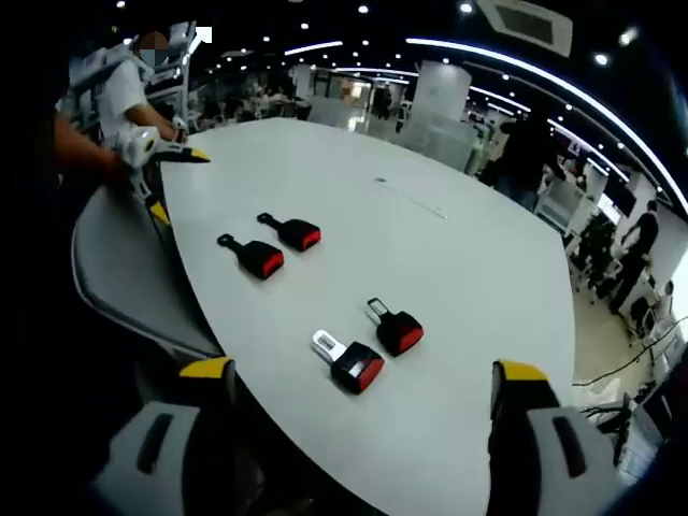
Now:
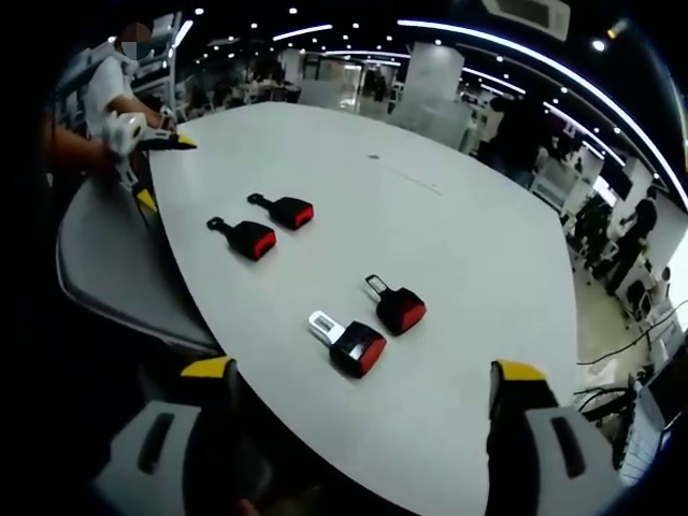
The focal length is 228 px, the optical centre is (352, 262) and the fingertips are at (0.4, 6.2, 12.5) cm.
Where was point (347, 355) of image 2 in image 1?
[347, 373]
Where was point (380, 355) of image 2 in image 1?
[378, 374]
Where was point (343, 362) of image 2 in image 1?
[343, 379]
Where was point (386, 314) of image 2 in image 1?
[385, 336]
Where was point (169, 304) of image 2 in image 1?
[180, 316]
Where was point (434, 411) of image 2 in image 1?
[429, 429]
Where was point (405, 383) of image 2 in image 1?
[402, 401]
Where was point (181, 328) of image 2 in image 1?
[191, 339]
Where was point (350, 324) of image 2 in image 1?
[351, 344]
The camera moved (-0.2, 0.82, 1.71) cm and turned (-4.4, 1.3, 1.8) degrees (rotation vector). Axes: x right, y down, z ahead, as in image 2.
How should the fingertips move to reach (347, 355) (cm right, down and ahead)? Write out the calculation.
Match in image 1: (347, 373)
Lens distortion: small
With the camera's turn undone = (347, 373) rotated by (4.4, -1.3, -1.8) degrees = (345, 352)
Shift in y = 352 − 355 = -3 px, too small to triangulate
Depth by eye ≈ 21.4 cm
Right of the camera ≈ -0.5 cm
Down from the camera ≈ 9.3 cm
From the fingertips = (right, down, depth) − fingertips = (-0.5, 9.3, 21.4) − (0.4, 6.2, 12.5) = (-0.9, 3.1, 8.9) cm
If I closed now, would that point be between the fingertips? no
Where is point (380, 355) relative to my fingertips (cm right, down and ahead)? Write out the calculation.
Match in image 1: (378, 374)
Lens distortion: small
With the camera's turn undone = (378, 374) rotated by (4.4, -1.3, -1.8) degrees = (375, 352)
Shift in x = 375 − 380 = -5 px, too small to triangulate
Depth by eye ≈ 23.1 cm
Right of the camera ≈ 3.0 cm
Down from the camera ≈ 10.0 cm
From the fingertips = (right, down, depth) − fingertips = (3.0, 10.0, 23.1) − (0.4, 6.2, 12.5) = (2.6, 3.8, 10.6) cm
If I closed now, would that point be between the fingertips? no
